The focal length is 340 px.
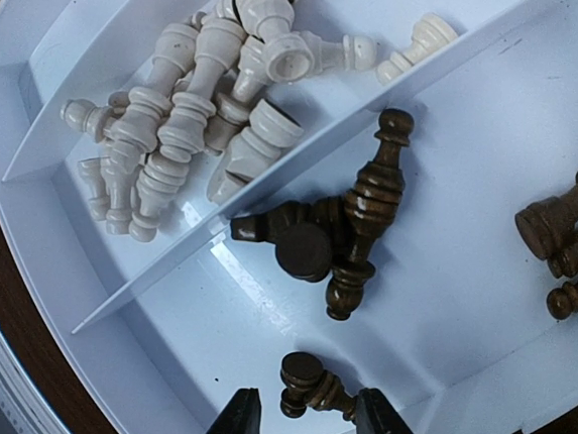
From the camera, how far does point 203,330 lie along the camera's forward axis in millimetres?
136

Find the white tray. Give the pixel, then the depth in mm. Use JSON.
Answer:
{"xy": [227, 317], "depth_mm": 132}

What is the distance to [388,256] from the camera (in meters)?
0.11

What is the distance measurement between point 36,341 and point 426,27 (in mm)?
283

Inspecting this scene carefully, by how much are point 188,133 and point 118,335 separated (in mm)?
104

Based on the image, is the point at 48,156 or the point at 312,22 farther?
the point at 48,156

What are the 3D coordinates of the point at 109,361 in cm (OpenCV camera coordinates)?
(-8.0, 6.3, 12.8)

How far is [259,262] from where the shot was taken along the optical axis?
124 mm

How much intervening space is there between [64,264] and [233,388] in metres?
0.10

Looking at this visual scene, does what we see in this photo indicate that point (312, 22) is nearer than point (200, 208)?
Yes

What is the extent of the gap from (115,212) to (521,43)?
16.3 cm

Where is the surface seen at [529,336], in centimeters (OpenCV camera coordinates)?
(8.8, 4.4, 9.8)

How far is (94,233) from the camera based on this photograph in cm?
14.7

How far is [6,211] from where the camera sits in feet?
0.39

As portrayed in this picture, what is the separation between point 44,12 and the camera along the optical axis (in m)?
0.13

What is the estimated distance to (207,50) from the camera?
0.10 m

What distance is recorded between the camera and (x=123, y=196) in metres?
0.13

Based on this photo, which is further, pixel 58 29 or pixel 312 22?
pixel 58 29
